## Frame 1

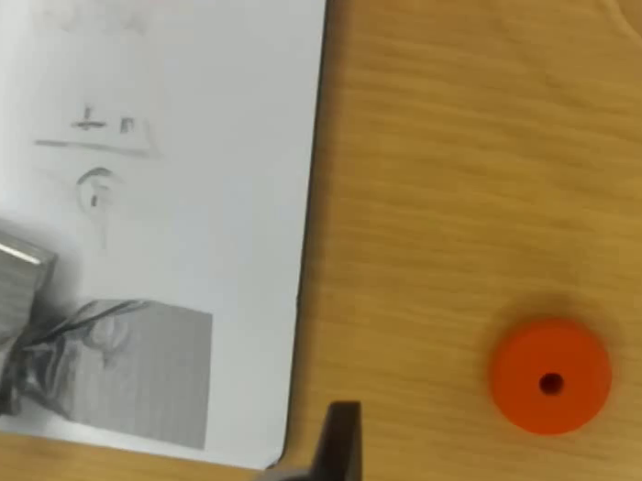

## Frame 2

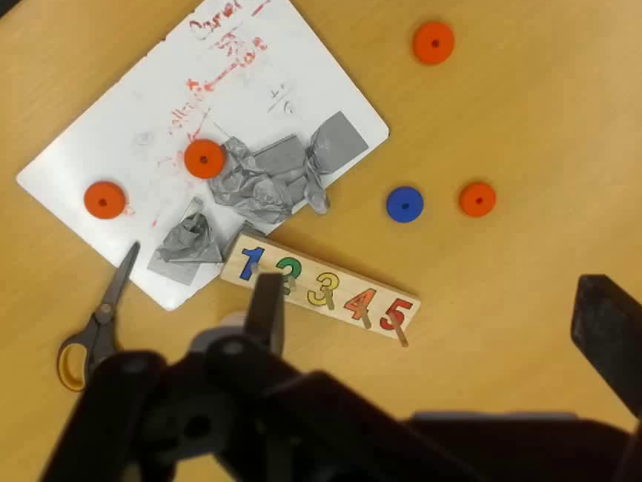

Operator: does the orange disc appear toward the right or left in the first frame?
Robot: Right.
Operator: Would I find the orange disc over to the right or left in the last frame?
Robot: Left.
